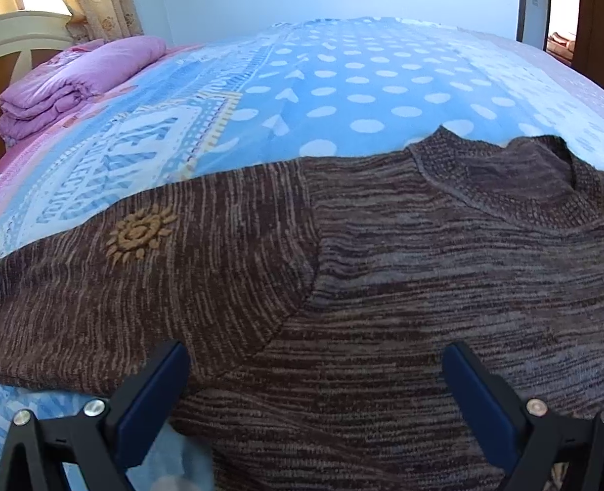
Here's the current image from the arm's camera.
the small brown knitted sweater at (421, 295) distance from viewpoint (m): 0.130
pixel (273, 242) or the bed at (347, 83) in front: pixel (273, 242)
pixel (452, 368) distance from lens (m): 0.090
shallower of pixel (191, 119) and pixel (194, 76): pixel (191, 119)
